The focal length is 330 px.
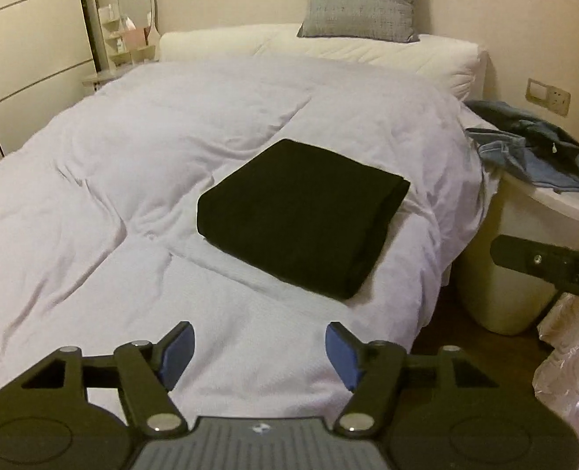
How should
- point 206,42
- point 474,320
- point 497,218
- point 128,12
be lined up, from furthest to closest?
1. point 128,12
2. point 206,42
3. point 474,320
4. point 497,218

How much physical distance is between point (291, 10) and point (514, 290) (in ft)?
4.303

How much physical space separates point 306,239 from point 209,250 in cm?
15.3

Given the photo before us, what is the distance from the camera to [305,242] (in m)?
0.390

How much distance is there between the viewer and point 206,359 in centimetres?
31.9

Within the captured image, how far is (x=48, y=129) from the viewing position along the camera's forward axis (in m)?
1.000

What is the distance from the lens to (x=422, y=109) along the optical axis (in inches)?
26.54

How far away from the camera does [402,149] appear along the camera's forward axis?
1.900 feet

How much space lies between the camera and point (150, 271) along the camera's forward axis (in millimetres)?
441

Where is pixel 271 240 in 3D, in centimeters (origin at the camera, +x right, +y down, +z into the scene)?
(-2.2, 0.6, 40.7)

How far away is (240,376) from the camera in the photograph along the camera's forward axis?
0.984ft

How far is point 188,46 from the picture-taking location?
1.375m

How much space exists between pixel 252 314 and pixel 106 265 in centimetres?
26.2

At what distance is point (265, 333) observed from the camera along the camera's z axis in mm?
342

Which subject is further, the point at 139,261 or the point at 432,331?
the point at 432,331

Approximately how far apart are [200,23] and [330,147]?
137.8 centimetres

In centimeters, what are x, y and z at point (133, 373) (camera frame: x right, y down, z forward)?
(-4.2, 3.7, 7.6)

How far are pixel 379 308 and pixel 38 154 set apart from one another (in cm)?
112.3

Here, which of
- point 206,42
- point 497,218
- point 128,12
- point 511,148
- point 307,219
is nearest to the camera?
point 307,219

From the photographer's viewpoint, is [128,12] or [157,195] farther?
[128,12]

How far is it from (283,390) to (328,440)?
0.829 ft

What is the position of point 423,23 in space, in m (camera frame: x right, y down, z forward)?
(0.488, -0.742, 0.913)
